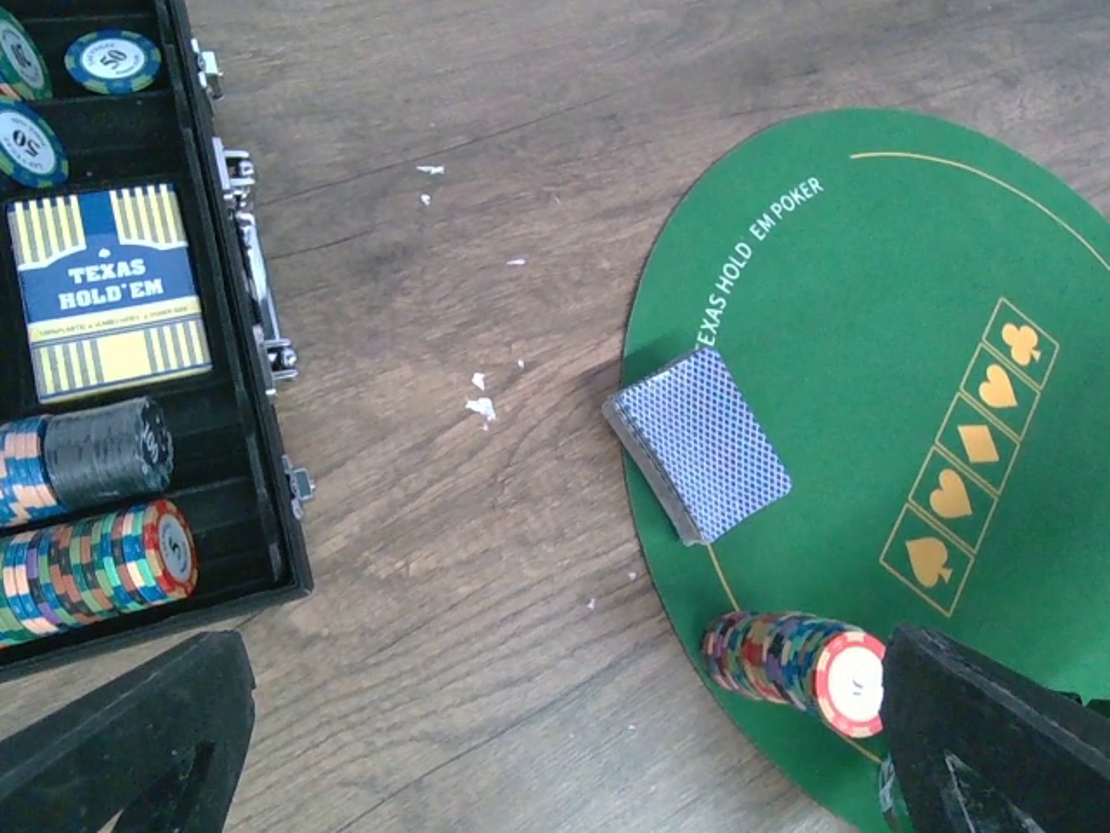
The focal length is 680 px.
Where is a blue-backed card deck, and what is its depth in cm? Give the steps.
Pixel: (699, 446)
Edges: (655, 373), (744, 518)
Size in the image = sqrt((744 - 655)^2 + (518 - 373)^2) = 170 px
Real size ≈ 8.6 cm
Depth = focal length * real size / size in the image = 680 * 8.6 / 170 = 34.4 cm
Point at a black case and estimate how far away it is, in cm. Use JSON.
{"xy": [236, 486], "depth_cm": 29.1}
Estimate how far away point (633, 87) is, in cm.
43.3
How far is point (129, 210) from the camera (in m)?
0.297
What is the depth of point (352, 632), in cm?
31.0
